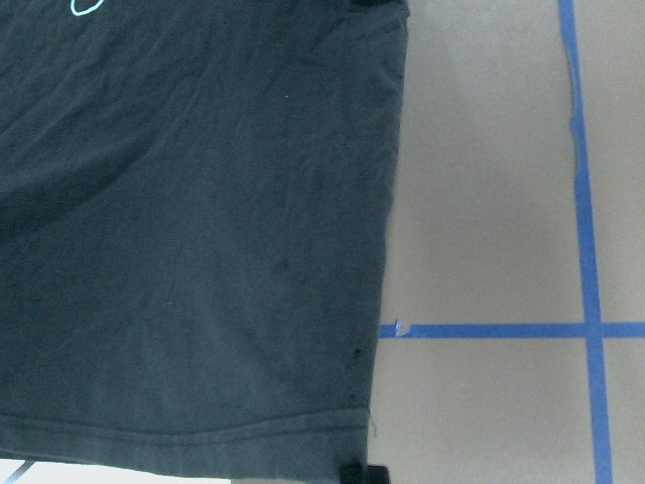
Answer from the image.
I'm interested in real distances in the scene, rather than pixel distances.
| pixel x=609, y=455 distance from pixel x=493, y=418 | 7.2cm |
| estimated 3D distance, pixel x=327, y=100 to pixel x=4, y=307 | 30.4cm |
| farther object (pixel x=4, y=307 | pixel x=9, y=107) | Pixel x=9, y=107 |
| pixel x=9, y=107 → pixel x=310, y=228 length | 32.2cm |
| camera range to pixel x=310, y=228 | 33.1cm |
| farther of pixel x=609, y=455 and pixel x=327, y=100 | Pixel x=327, y=100 |
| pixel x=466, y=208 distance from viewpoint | 33.1cm |
